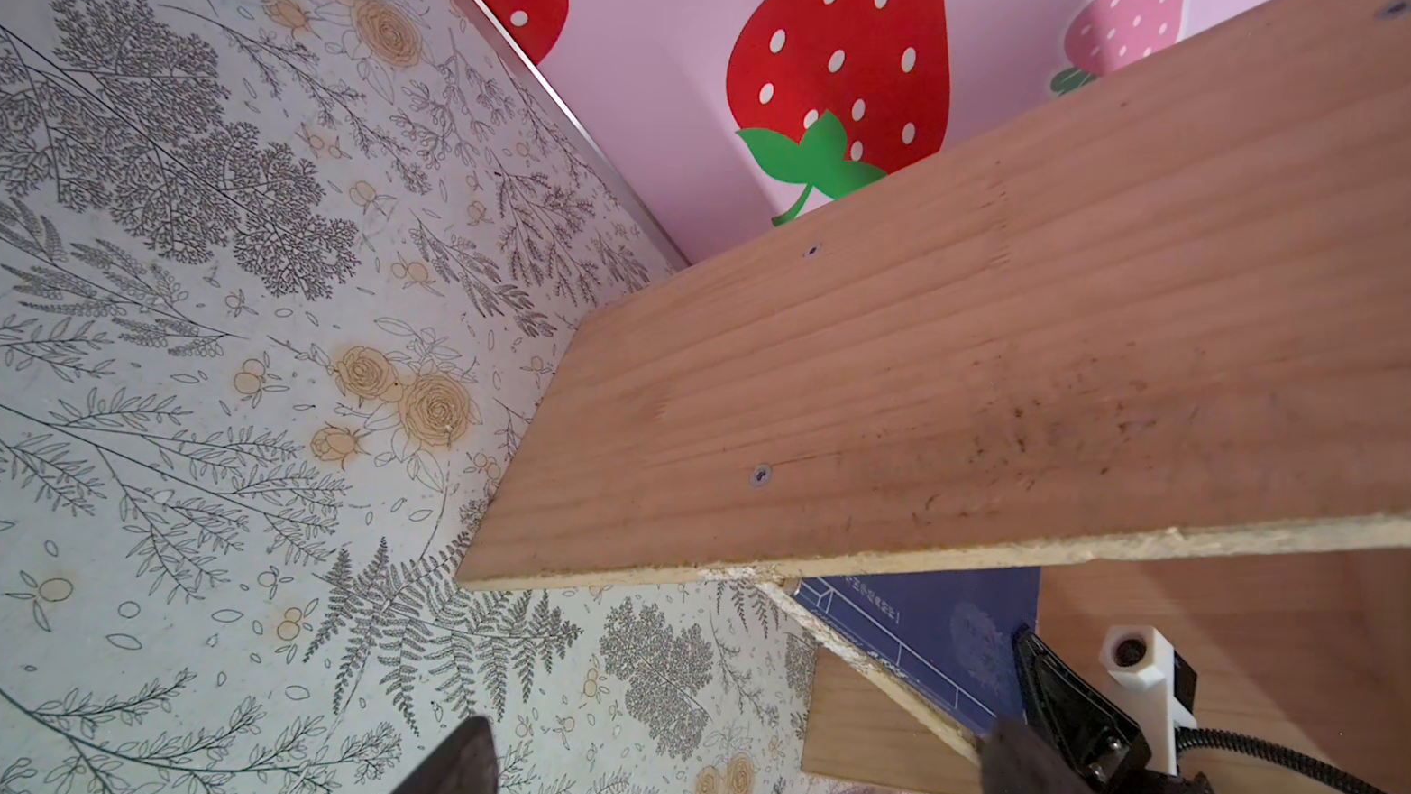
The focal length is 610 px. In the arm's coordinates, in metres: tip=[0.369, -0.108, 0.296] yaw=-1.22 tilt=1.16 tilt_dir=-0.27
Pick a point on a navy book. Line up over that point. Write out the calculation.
Navy book: at (933, 624)
Where the gripper would land: (206, 688)
Offset right in the picture ~ 0.203 m
Offset up in the picture ~ 0.022 m
Picture right, in the arm's axes = (cos(yaw), sin(yaw)) = (cos(-1.22), sin(-1.22)) = (0.344, -0.939)
Picture up, in the arm's axes = (-sin(yaw), cos(yaw)) = (0.939, 0.344)
Move = offset right * picture right + offset up * picture up = 0.203 * (0.344, -0.939) + 0.022 * (0.939, 0.344) = (0.090, -0.183) m
Target = tip + move = (0.369, -0.108) + (0.090, -0.183) = (0.459, -0.291) m
Length of the move = sqrt(0.090**2 + (-0.183)**2) = 0.204 m
Lined up to begin with (within 0.02 m)? 0.204 >= 0.02, so no
